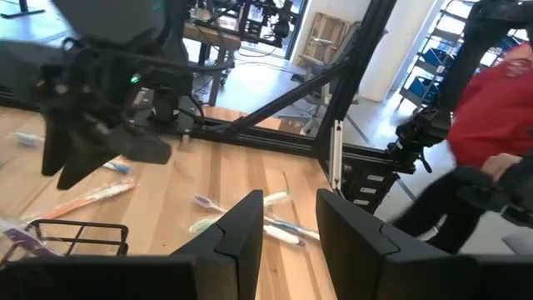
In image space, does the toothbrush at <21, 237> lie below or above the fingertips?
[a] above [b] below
b

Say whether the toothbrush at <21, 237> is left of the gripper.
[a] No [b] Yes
b

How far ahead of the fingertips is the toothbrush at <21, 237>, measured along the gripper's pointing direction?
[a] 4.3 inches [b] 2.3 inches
b

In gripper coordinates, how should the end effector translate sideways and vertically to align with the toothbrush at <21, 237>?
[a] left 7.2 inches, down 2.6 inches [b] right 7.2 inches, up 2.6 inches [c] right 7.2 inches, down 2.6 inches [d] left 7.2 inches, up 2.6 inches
a

